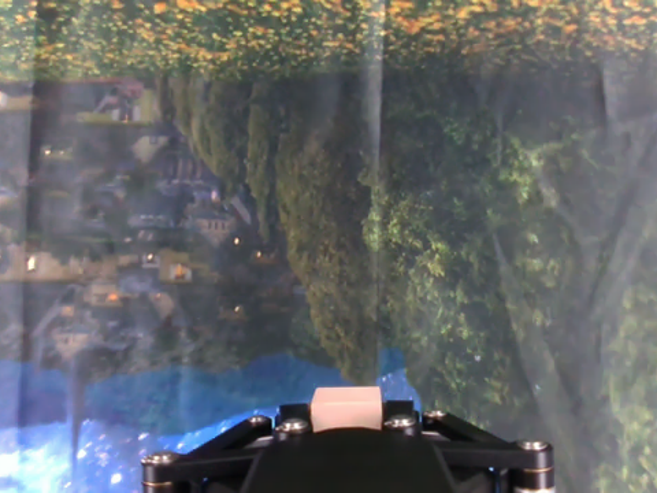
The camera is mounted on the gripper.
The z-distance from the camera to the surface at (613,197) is 332 mm.
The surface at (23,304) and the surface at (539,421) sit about 298 mm from each other.
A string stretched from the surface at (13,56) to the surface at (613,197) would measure 347 mm.
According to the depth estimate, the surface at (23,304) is 362 mm from the camera.
